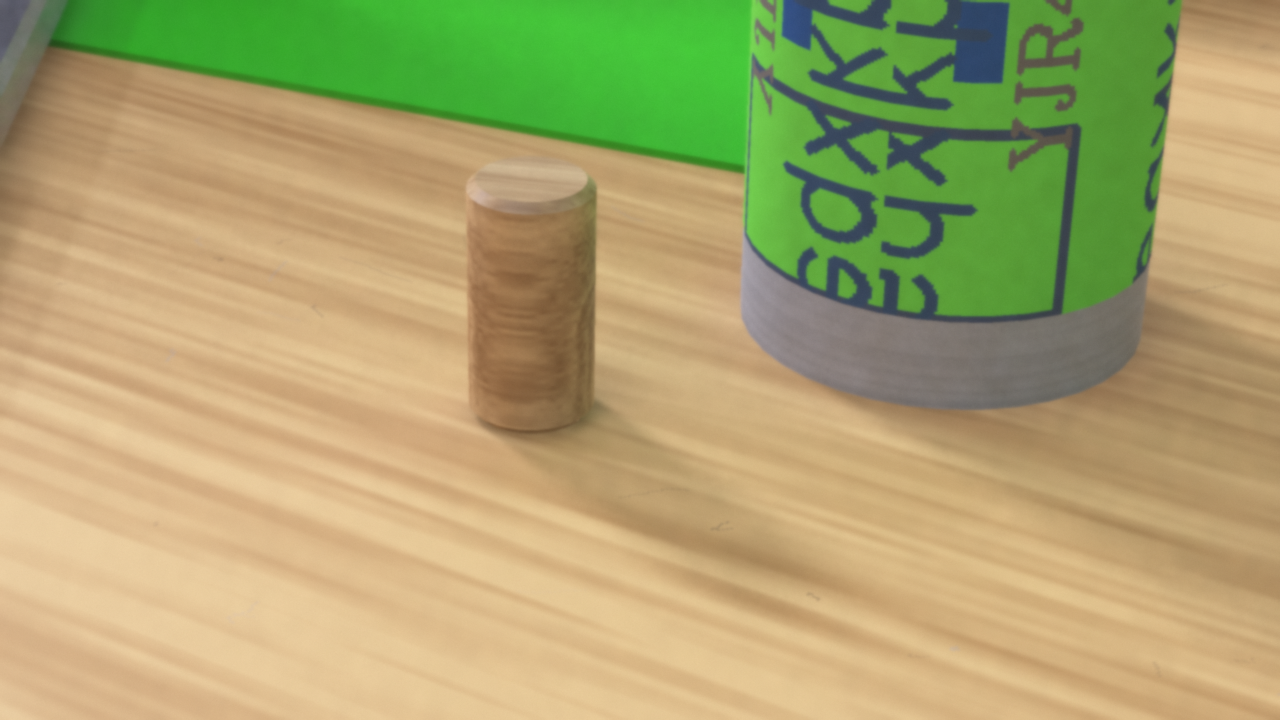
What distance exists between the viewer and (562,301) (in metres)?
0.386

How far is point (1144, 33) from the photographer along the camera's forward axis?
0.387 m

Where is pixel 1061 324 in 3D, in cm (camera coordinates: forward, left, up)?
(40.2, -6.4, 0.5)

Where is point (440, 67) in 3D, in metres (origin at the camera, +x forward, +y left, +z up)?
(0.521, 0.039, 0.058)

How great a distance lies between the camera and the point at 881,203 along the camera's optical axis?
1.288 ft

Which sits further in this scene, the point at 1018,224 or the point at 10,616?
the point at 1018,224

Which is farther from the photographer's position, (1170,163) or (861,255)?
(1170,163)

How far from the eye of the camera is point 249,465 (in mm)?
387

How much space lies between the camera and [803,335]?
41.1 cm

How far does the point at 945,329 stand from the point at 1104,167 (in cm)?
3.4

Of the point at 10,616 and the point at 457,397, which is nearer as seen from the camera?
the point at 10,616

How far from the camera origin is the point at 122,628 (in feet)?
1.143

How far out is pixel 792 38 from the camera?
1.289ft

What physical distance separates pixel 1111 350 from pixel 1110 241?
2.0 cm

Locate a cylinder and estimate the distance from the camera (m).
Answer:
[531, 293], 0.384 m

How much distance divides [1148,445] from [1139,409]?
0.44 inches

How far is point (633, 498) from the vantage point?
1.248 feet

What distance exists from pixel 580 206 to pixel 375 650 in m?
0.075
